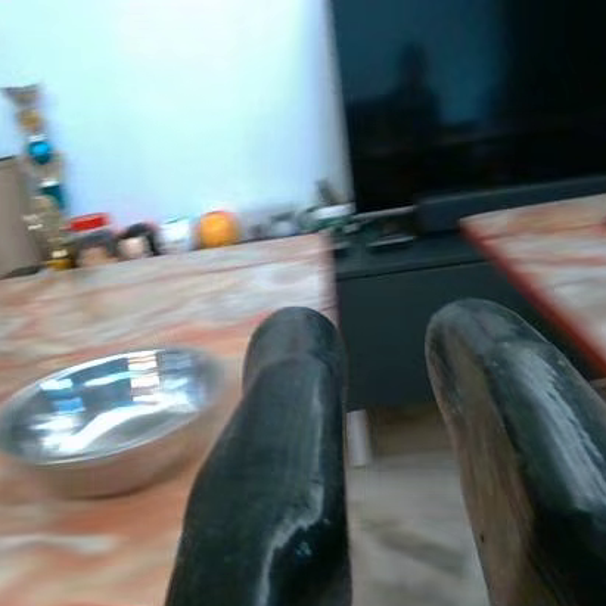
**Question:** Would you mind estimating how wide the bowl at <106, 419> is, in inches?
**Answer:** Best guess: 5.0 inches.

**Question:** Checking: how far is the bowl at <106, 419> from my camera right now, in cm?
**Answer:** Depth: 39.0 centimetres.

